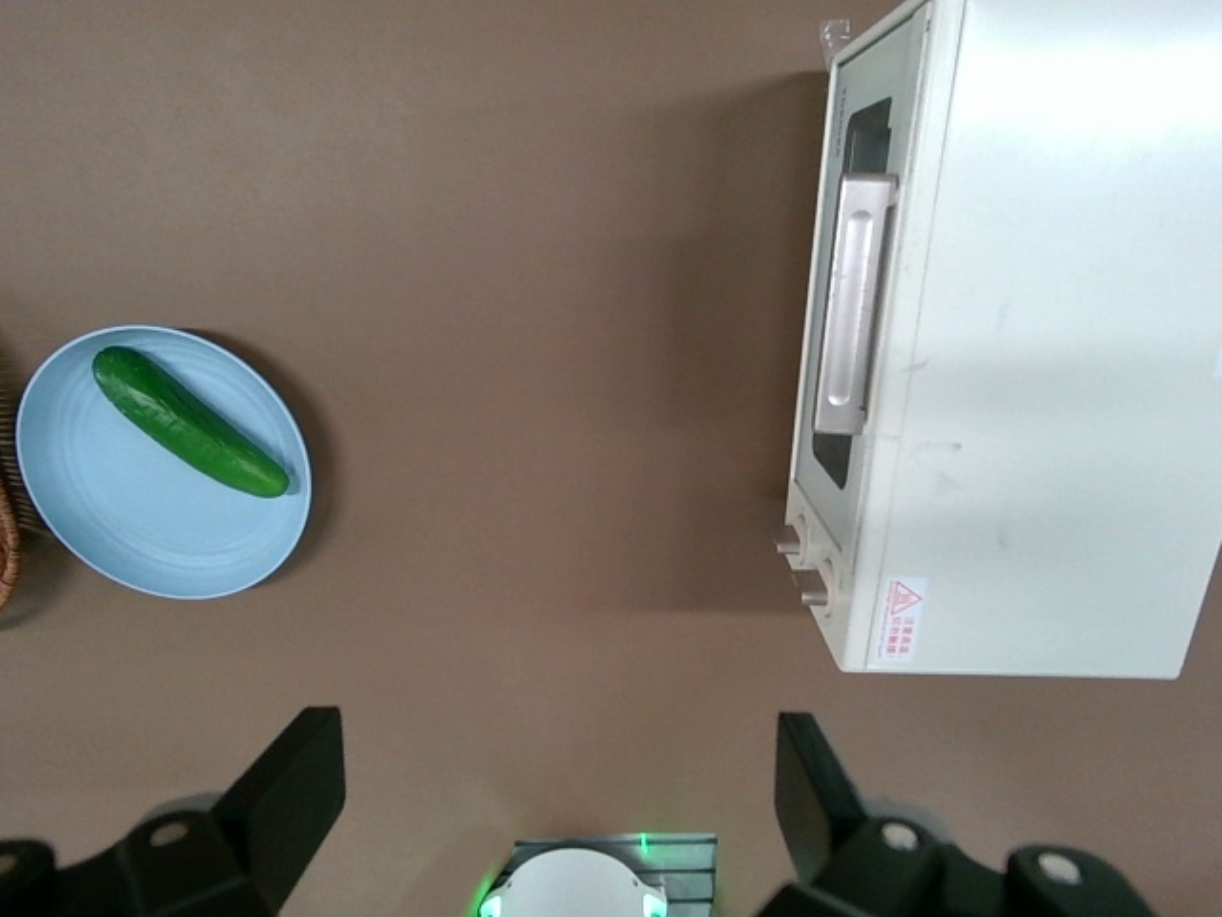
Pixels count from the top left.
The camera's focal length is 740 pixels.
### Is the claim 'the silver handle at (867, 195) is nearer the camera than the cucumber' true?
Yes

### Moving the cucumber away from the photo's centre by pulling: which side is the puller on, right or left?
Left

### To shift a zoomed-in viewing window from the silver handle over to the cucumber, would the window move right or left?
Left

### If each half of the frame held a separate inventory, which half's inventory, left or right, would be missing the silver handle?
Left

